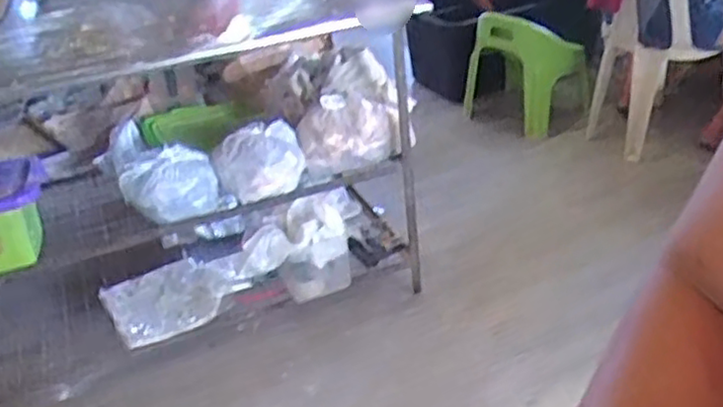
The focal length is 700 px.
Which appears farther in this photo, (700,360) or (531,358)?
(531,358)

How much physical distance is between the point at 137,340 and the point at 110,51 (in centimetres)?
78.6

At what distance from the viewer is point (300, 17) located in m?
1.626

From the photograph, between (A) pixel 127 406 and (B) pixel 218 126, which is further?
(B) pixel 218 126

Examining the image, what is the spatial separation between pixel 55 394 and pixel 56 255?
0.420 metres

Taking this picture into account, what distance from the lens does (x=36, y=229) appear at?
1.676m

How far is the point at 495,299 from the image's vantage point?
2.220 m

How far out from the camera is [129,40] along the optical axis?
1.601 meters

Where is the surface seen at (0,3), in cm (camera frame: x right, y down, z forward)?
(-109.3, -60.6, 215.2)

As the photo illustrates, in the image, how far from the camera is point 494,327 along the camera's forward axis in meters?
1.990

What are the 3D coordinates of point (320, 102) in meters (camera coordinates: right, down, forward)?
(-0.109, -0.271, 1.877)

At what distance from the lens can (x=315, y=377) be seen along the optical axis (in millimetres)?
1854

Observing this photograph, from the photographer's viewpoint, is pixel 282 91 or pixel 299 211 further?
pixel 282 91

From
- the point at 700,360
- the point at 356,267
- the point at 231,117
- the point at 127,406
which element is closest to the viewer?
the point at 700,360

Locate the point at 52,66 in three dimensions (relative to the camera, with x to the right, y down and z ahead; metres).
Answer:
(-0.627, -0.278, 1.442)

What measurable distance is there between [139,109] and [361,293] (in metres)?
1.195

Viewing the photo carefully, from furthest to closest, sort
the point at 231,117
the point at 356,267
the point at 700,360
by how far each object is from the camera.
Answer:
the point at 231,117 → the point at 356,267 → the point at 700,360

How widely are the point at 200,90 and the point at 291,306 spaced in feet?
3.446

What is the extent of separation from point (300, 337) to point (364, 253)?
11.84 inches

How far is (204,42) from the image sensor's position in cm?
156.5

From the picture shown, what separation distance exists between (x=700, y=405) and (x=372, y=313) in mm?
1729

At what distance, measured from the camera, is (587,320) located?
1.974m

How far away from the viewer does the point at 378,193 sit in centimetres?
206.3
